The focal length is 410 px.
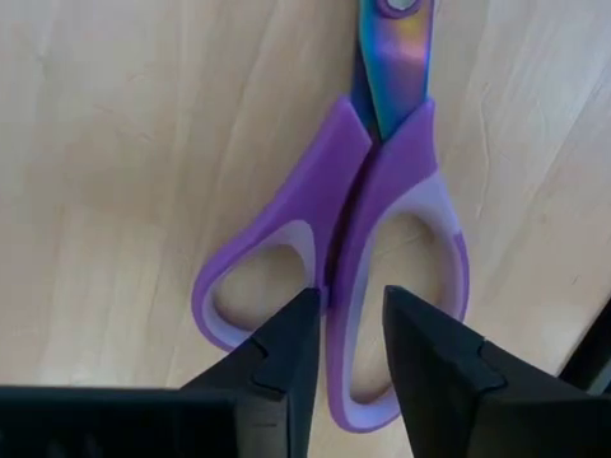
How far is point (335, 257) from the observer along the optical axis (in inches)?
3.94

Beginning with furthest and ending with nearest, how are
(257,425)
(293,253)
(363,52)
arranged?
(293,253), (363,52), (257,425)

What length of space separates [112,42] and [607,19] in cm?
10.5

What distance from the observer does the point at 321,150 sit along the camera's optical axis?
8.7 cm

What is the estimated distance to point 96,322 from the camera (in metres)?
0.106

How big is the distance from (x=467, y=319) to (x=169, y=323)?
0.269 ft

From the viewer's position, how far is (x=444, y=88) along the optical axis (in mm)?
90

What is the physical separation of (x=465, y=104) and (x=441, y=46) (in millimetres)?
14

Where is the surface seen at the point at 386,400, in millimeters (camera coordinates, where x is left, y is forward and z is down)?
(-24, 124, 52)

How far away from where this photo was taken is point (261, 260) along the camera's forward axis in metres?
0.102

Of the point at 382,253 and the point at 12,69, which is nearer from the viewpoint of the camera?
the point at 12,69

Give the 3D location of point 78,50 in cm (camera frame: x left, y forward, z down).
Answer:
(4.6, 8.2, -3.6)

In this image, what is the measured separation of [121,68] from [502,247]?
0.100 meters

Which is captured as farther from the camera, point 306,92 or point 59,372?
point 59,372

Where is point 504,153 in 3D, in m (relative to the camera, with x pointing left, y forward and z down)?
(-0.047, 0.097, -0.018)

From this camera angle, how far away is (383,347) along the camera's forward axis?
12.1cm

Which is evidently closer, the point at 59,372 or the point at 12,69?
the point at 12,69

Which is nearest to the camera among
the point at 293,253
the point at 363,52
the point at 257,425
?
the point at 257,425

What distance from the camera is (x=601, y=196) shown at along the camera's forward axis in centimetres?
10.5

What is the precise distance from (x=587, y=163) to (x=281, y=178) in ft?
0.245

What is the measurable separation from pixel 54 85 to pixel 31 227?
0.033 m

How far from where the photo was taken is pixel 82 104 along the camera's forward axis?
86mm

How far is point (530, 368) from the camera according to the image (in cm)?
6.3
